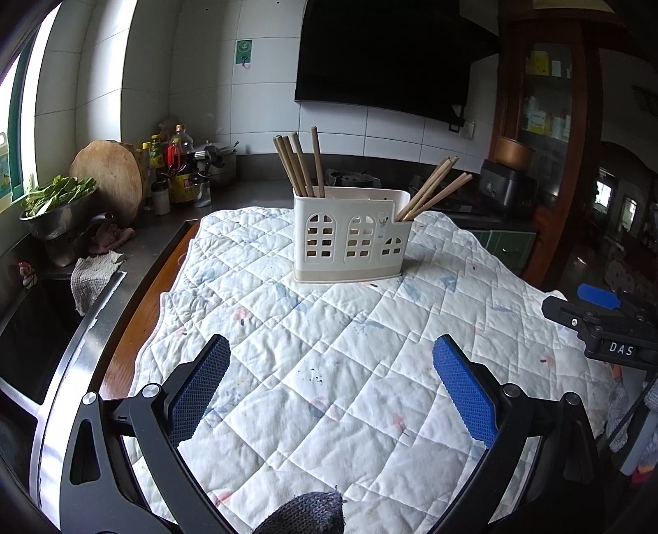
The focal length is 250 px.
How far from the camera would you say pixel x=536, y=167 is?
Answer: about 38.8 inches
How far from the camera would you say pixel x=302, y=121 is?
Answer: about 41.5 inches
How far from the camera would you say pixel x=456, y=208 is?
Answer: about 37.6 inches
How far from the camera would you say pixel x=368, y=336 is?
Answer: about 12.6 inches
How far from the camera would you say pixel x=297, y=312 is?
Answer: about 13.8 inches
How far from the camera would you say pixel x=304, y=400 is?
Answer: about 9.2 inches
